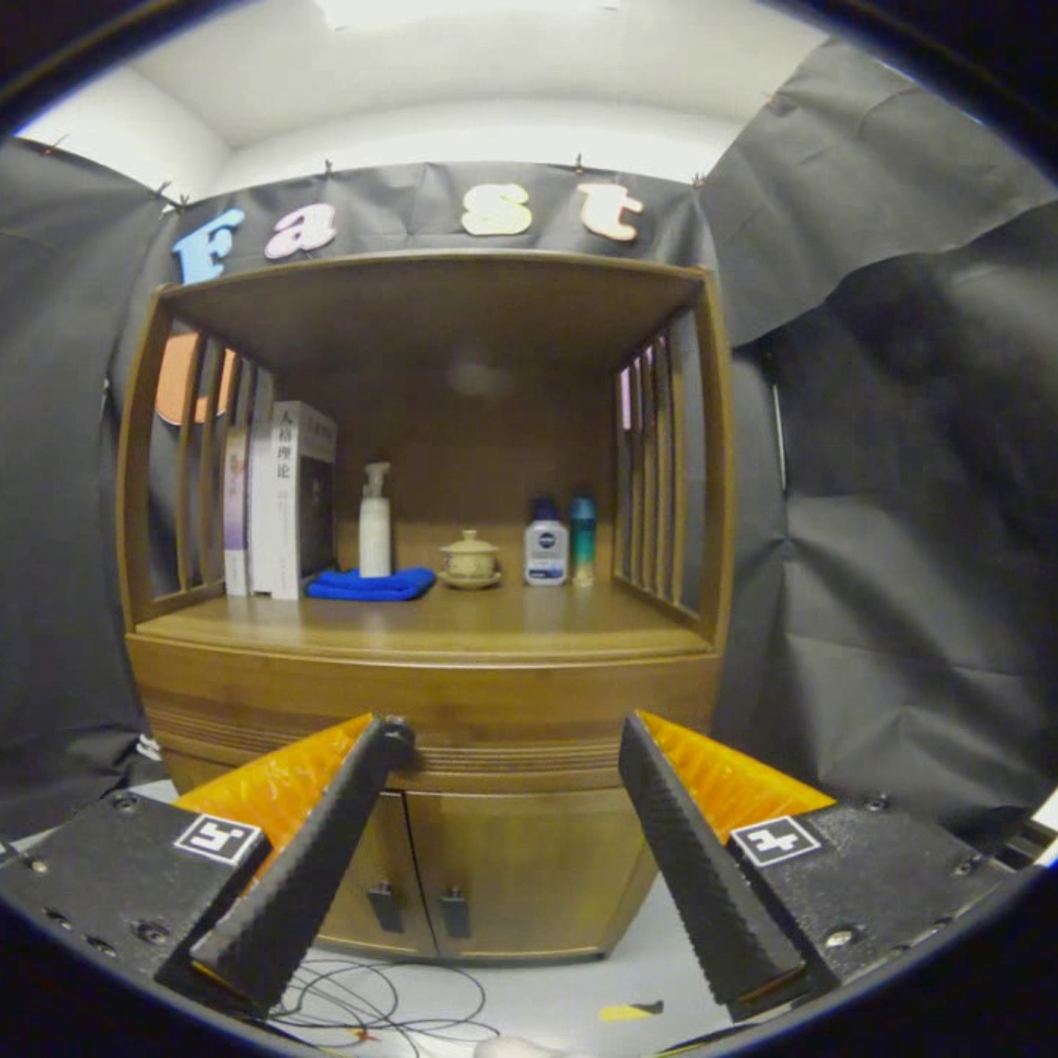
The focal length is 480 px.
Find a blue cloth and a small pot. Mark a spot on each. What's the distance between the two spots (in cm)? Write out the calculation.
Blue cloth: pixel (340, 585), depth ≈ 55.5 cm
Small pot: pixel (470, 553), depth ≈ 63.2 cm
Difference across the image ≈ 16.0 cm
Depth difference = 63.2 − 55.5 = 7.7 cm
Distance = √(difference across the image² + depth difference²) = √(16.0² + 7.7²) = 17.8 cm
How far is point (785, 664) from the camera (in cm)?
85.2
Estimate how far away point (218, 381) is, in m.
0.478
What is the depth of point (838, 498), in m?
0.817
